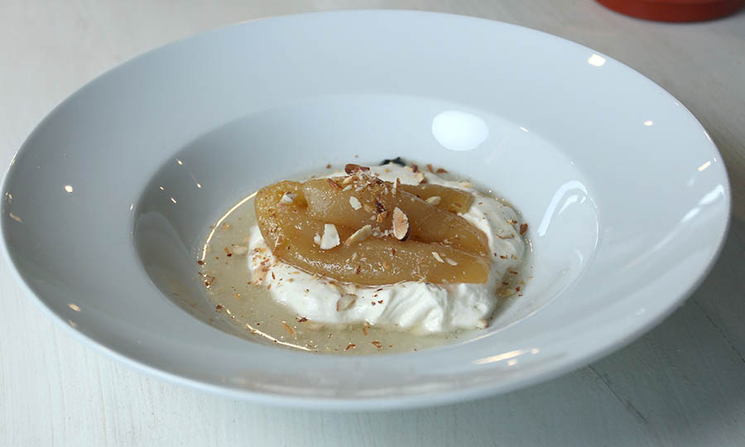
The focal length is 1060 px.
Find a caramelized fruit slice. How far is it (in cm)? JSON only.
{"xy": [358, 256], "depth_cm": 39.5}
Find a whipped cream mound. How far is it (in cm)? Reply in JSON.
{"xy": [400, 295], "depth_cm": 38.6}
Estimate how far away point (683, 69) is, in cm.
51.9
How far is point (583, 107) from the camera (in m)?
0.425
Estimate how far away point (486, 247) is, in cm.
40.8
